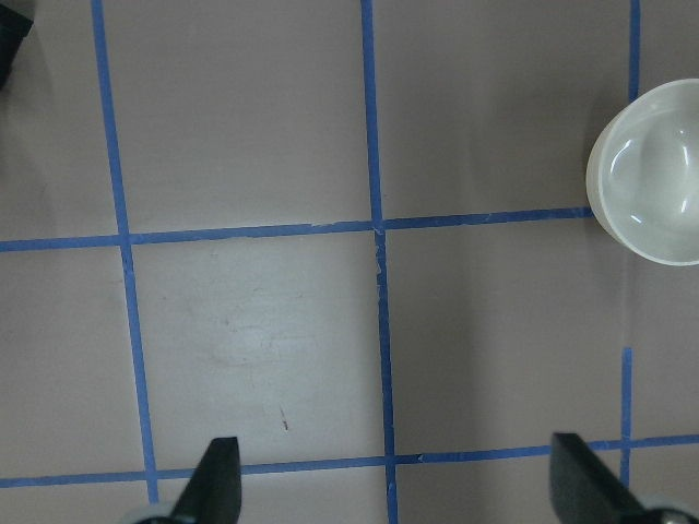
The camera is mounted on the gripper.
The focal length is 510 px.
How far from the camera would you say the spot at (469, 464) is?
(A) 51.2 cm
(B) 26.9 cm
A

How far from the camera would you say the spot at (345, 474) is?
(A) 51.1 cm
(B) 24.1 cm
A

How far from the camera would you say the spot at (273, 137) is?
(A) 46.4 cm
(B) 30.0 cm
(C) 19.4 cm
A

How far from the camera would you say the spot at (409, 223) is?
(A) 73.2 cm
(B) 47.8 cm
B

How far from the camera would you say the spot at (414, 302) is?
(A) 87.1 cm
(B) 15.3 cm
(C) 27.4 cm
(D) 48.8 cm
D

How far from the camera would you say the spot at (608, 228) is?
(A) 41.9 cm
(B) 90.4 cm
A

